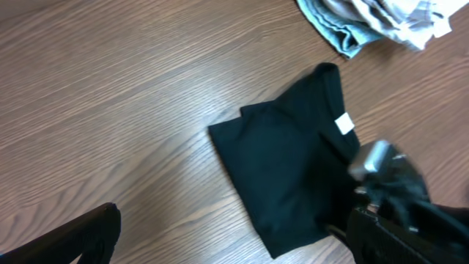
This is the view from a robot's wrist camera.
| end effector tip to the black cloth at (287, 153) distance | 26.9 cm |
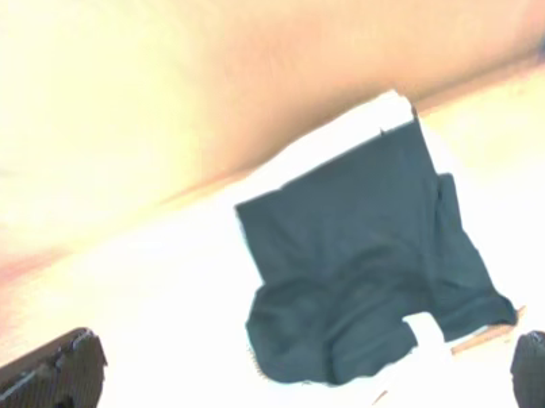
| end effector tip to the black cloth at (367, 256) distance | 33.4 cm |
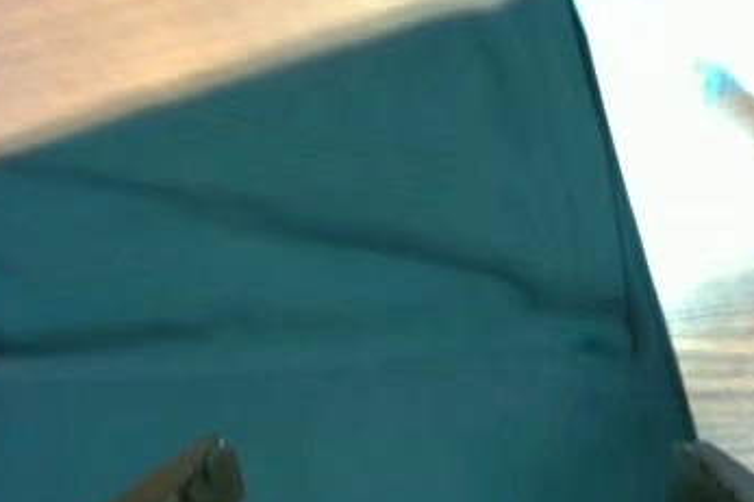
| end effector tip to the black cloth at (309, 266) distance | 29.2 cm |
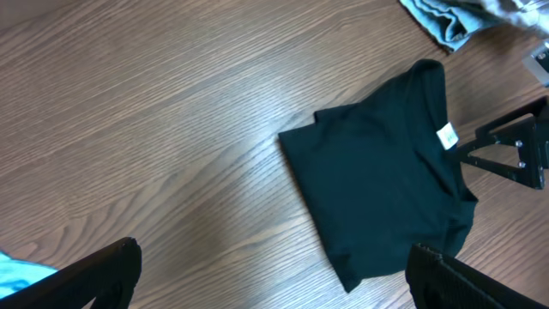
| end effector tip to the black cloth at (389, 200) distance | 28.5 cm |
